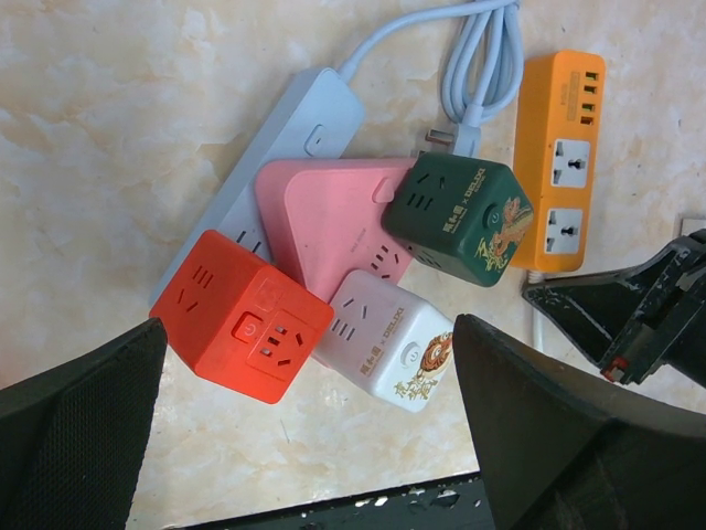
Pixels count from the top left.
<question>If I draw an arrow from the gripper to the dark green cube socket, does it point left or right?</question>
<answer>right</answer>
<question>Using the usual image convention with the origin at the top-left corner, which has a smaller row index: the dark green cube socket or the white plug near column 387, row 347?</question>
<answer>the dark green cube socket</answer>
<question>If y coordinates were measured upward from the bottom edge of the photo, which of the white plug or the dark green cube socket would have the smaller y?</question>
<answer>the white plug</answer>
